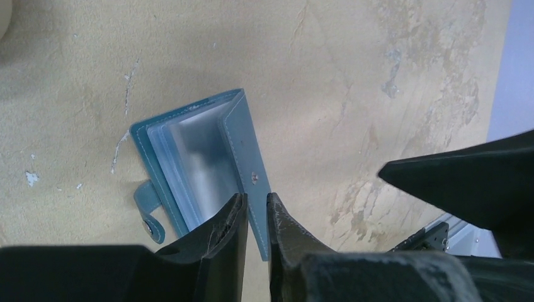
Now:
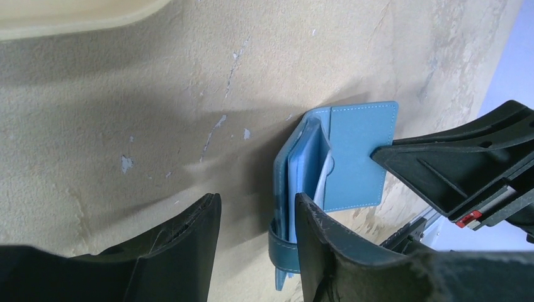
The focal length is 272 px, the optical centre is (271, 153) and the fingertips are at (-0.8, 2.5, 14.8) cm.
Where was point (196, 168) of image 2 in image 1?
[108, 179]
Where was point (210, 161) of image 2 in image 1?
[123, 171]
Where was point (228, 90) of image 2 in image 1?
[127, 108]
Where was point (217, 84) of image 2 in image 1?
[113, 103]
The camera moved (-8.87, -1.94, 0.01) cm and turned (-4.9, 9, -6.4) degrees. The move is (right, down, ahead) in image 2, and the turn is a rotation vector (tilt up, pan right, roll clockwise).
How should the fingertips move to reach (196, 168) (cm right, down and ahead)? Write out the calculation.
Match in image 1: (108, 179)
Lens distortion: small
With the camera's turn undone = (108, 179) rotated by (4.9, -9, 6.4) degrees = (43, 134)
Disparity in x = 43 - 196 = -153 px
Pixels from centre = 43 - 271 = -228 px
Depth = (focal length × move right - pixels from centre × move ahead) / disparity = (272 × (-8.87) - (-228) × 0.01) / (-153) = (-2412.64 - (-2.28)) / (-153) = -2410.36 / (-153) = 15.8 cm
Right of the camera = (x - centre x) × depth / focal length = (196 - 271) × 15.8 / 272 = -4.4 cm
Down from the camera = (y - centre y) × depth / focal length = (168 - 153) × 15.8 / 272 = 0.9 cm
Offset = (right, down, depth) - fingertips = (-4.4, 0.9, 15.8) - (-0.8, 2.5, 14.8) = (-3.6, -1.6, 1.0) cm
Would the fingertips close on that exact spot? no
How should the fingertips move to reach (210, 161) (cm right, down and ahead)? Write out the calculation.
Match in image 1: (123, 171)
Lens distortion: small
With the camera's turn undone = (123, 171) rotated by (4.9, -9, 6.4) degrees = (62, 127)
Disparity in x = 62 - 210 = -148 px
Pixels from centre = 62 - 271 = -209 px
Depth = (focal length × move right - pixels from centre × move ahead) / disparity = (272 × (-8.87) - (-209) × 0.01) / (-148) = (-2412.64 - (-2.09)) / (-148) = -2410.55 / (-148) = 16.3 cm
Right of the camera = (x - centre x) × depth / focal length = (210 - 271) × 16.3 / 272 = -3.7 cm
Down from the camera = (y - centre y) × depth / focal length = (161 - 153) × 16.3 / 272 = 0.5 cm
Offset = (right, down, depth) - fingertips = (-3.7, 0.5, 16.3) - (-0.8, 2.5, 14.8) = (-2.9, -2.0, 1.5) cm
Would the fingertips close on that exact spot? no
